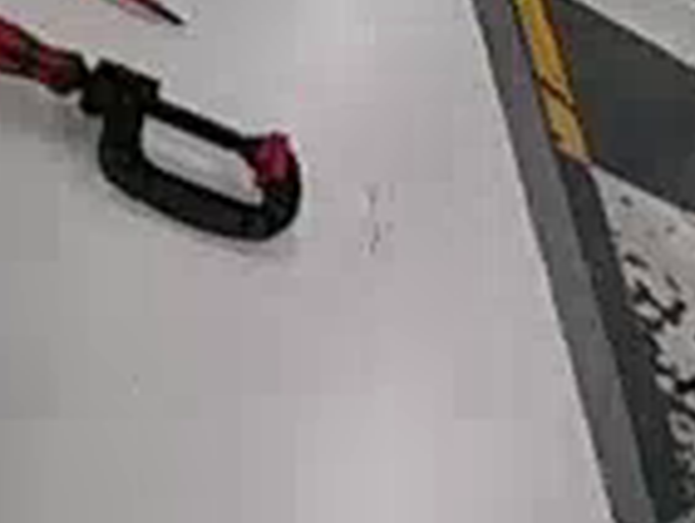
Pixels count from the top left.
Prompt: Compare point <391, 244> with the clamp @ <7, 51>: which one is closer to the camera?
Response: The clamp @ <7, 51>.

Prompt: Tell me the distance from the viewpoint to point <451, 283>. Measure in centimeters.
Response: About 64.5 centimeters.

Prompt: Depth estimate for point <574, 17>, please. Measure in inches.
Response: About 121.6 inches.

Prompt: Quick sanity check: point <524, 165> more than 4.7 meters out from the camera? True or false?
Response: False.

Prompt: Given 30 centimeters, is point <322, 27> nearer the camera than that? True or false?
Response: False.

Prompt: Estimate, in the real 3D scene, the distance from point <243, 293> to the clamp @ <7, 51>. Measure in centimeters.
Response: About 16.1 centimeters.

